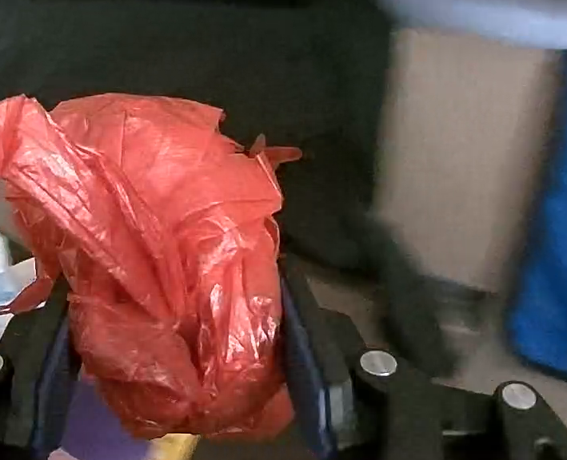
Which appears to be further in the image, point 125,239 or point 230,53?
point 230,53

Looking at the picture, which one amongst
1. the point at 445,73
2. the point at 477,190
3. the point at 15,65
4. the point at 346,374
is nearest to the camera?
the point at 346,374

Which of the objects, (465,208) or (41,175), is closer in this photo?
(41,175)

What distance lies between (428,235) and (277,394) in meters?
0.168

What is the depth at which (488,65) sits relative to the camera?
19.8 cm

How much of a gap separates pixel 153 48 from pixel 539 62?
208 mm

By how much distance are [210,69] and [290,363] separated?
0.194 metres

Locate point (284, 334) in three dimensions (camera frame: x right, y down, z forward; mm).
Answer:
(1, 23, 107)

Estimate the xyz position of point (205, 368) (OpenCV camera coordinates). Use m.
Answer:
(-0.015, 0.029, 0.097)

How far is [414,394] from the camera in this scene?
0.259 ft

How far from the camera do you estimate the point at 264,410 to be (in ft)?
0.358

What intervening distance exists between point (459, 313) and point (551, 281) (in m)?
0.062

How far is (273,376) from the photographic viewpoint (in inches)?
4.16

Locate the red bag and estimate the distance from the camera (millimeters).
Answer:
(160, 255), 99 millimeters

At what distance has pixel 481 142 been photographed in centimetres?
21.7

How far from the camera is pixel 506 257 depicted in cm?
24.0

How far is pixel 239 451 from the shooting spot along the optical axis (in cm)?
29.7

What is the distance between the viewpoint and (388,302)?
248mm
